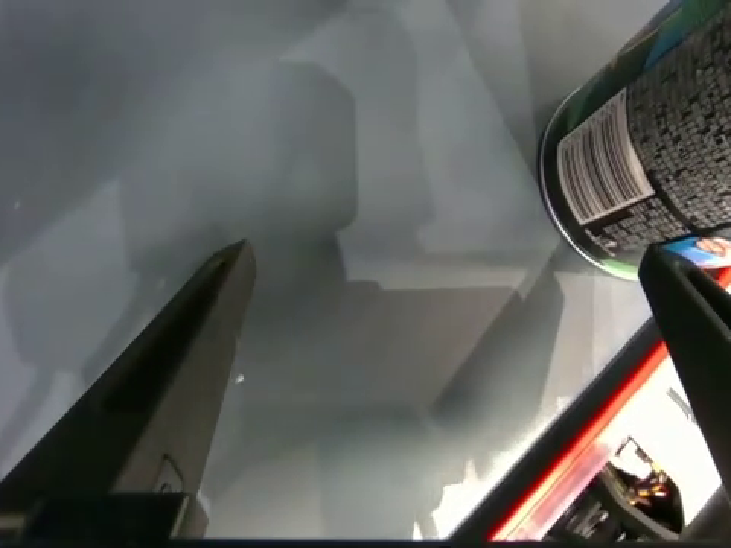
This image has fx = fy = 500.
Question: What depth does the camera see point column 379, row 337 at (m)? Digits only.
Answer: 0.145

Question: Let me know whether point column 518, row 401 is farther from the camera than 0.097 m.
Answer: Yes.

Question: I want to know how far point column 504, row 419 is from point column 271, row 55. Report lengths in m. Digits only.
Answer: 0.129

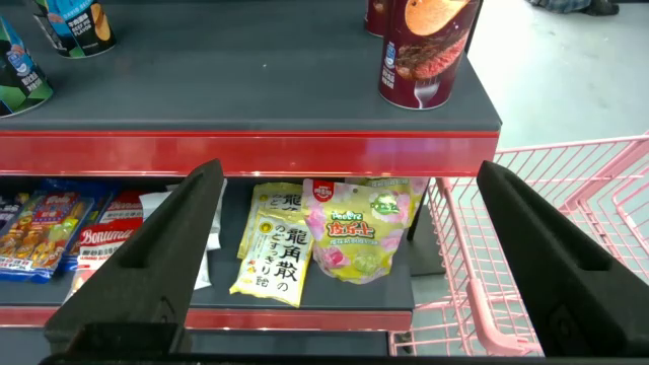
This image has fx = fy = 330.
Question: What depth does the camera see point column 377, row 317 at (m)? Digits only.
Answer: 0.597

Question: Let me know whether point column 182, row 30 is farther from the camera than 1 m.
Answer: No.

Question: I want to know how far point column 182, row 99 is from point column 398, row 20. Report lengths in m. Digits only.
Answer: 0.200

